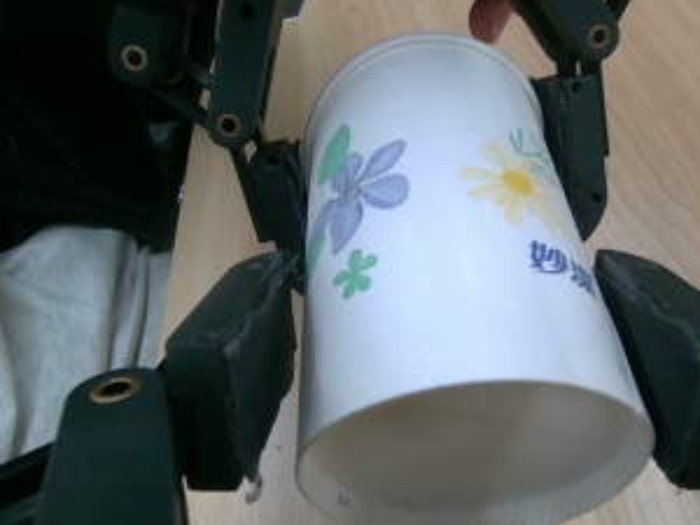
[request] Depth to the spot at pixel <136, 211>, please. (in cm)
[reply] 34 cm.
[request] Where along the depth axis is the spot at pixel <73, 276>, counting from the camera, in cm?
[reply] 28 cm.
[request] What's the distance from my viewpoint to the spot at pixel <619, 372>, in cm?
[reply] 6 cm.
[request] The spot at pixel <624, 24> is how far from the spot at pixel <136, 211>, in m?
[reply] 0.33 m.
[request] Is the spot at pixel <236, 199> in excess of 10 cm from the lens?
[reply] Yes.
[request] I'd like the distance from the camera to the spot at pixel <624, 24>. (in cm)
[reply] 29 cm.
